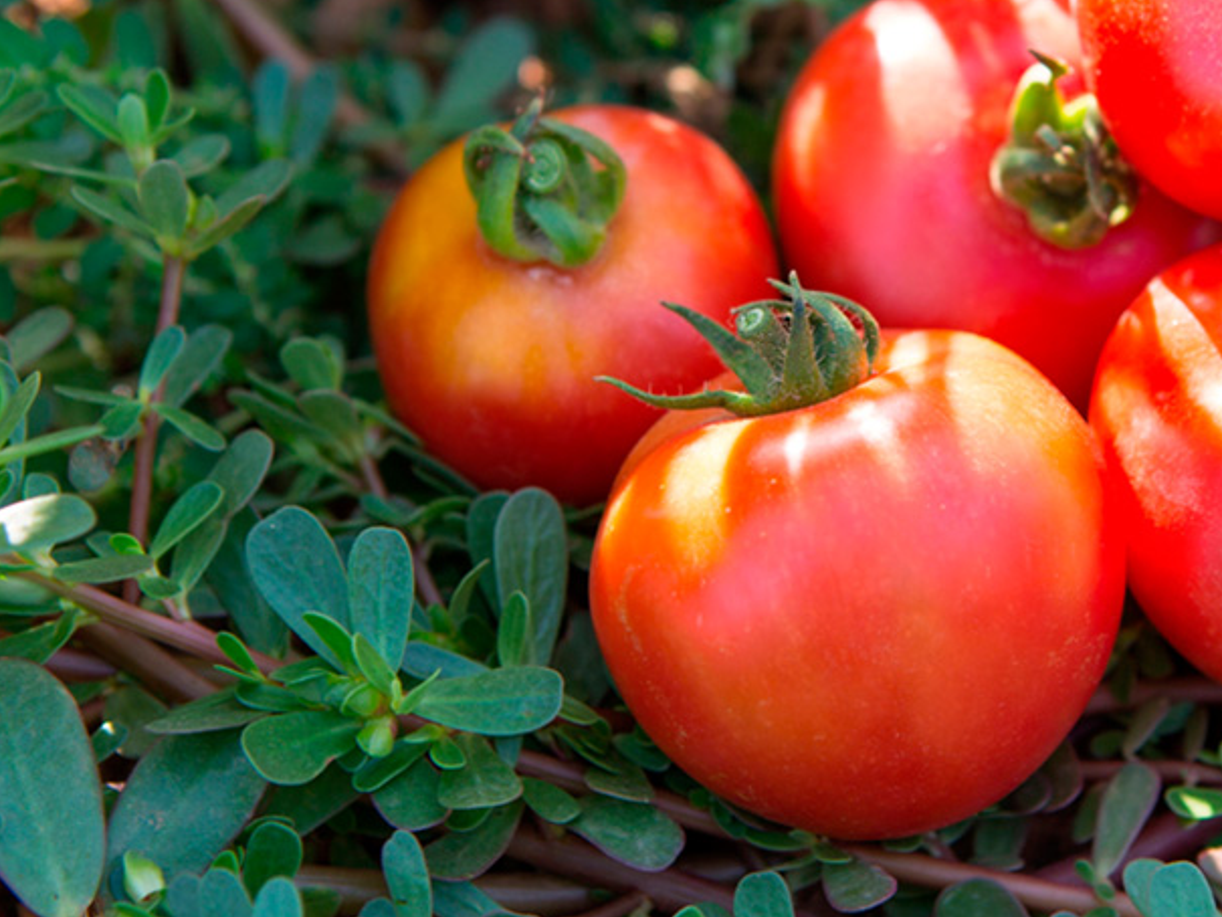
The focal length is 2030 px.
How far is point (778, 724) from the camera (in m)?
0.268
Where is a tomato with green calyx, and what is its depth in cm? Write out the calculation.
Position in the image: (859, 574)
Edges: (802, 827), (915, 330)
Span in the image = sqrt((915 - 802)^2 + (827 - 330)^2) = 510 px
Actual span ≈ 6.8 cm
Depth = focal length * actual span / span in the image = 2030 * 6.8 / 510 = 27.1 cm
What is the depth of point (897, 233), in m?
0.312
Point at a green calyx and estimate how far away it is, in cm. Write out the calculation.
Position in the image: (780, 354)
Edges: (604, 382), (875, 328)
Span in the image = sqrt((875 - 604)^2 + (382 - 328)^2) = 276 px
Actual span ≈ 3.8 cm
Depth = focal length * actual span / span in the image = 2030 * 3.8 / 276 = 27.9 cm
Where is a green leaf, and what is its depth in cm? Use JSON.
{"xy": [23, 778], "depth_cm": 25.7}
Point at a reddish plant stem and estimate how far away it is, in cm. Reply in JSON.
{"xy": [651, 881], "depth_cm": 29.0}
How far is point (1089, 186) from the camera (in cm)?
30.2
